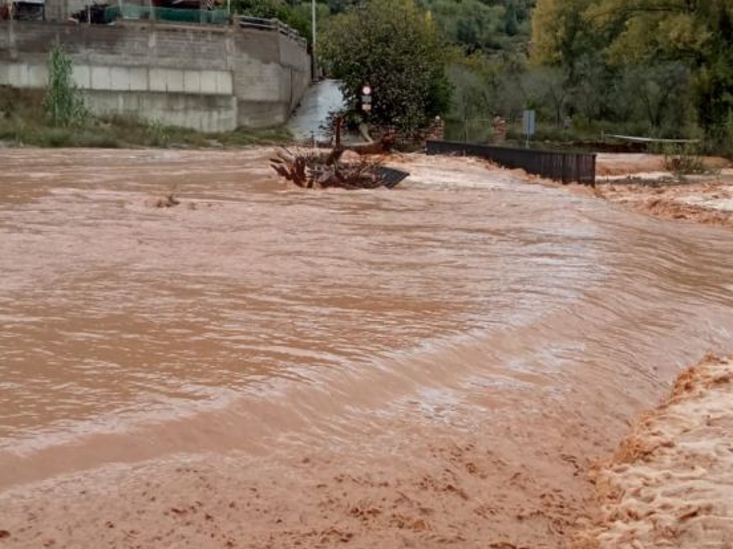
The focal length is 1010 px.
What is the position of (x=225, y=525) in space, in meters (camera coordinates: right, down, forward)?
(-0.48, 0.85, 3.47)

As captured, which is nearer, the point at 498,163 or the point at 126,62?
the point at 498,163

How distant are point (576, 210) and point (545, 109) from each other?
2754 centimetres

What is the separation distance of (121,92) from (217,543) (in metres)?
33.7

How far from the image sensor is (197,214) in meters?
12.3

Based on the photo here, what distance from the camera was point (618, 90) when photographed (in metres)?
38.7

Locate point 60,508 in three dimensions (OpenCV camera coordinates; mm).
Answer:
(-1020, 783, 3448)

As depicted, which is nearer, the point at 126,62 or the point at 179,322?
the point at 179,322

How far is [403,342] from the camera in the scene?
224 inches

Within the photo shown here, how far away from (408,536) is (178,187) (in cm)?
1338

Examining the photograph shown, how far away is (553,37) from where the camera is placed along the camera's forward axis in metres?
47.0

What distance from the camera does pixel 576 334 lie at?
249 inches

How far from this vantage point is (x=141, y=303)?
658 cm

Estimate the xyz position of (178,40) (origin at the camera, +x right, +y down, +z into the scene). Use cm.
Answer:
(-654, -818, 3573)

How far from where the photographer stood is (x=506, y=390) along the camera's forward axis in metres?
5.14

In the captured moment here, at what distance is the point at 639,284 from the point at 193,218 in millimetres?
5701

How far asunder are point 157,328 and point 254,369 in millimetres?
1087

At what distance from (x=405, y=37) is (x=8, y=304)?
1214 inches

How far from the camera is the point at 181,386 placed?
4.67 meters

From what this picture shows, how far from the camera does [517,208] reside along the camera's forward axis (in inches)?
554

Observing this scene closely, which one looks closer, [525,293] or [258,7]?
[525,293]

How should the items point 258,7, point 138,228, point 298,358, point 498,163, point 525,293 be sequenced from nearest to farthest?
1. point 298,358
2. point 525,293
3. point 138,228
4. point 498,163
5. point 258,7

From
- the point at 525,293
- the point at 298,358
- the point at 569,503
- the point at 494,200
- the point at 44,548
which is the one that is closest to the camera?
the point at 44,548
